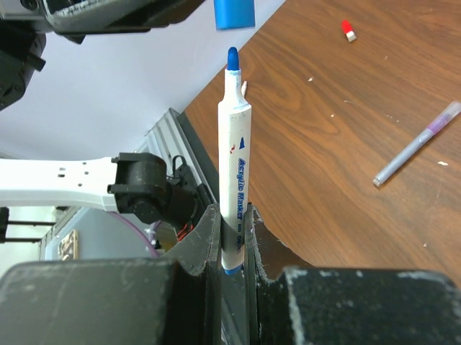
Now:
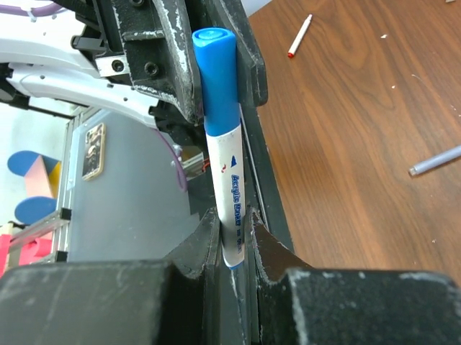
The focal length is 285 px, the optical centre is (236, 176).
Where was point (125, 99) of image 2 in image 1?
[80, 185]
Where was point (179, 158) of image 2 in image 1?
[153, 242]
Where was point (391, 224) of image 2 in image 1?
[377, 241]
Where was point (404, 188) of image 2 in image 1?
[375, 201]
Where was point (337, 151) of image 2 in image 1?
[301, 186]
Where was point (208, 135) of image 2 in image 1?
moved
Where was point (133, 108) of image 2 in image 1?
[90, 192]
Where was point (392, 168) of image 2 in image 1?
[357, 186]
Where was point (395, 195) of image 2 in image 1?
[370, 211]
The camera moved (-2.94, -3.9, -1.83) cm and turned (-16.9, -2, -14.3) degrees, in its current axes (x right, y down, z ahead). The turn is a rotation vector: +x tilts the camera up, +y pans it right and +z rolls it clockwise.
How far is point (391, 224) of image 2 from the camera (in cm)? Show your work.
Match in image 1: (377, 241)
Lens distortion: small
Without the rotation = (377, 241) rotated by (16.9, 2, 14.3) degrees = (374, 190)
Disparity in y = 190 - 224 = -34 px
Pixels from centre = 190 - 176 = 14 px
Depth = (focal length × move down - pixels from centre × move ahead) / disparity = (285 × (-3.9) - 14 × (-1.83)) / (-34) = (-1111.5 - (-25.62)) / (-34) = -1085.88 / (-34) = 31.9 cm
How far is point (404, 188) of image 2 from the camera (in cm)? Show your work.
Match in image 1: (375, 201)
Lens distortion: small
Without the rotation = (375, 201) rotated by (16.9, 2, 14.3) degrees = (387, 153)
Disparity in y = 153 - 188 = -35 px
Pixels from centre = 153 - 176 = -23 px
Depth = (focal length × move down - pixels from centre × move ahead) / disparity = (285 × (-3.9) - (-23) × (-1.83)) / (-35) = (-1111.5 - 42.09) / (-35) = -1153.59 / (-35) = 33.0 cm
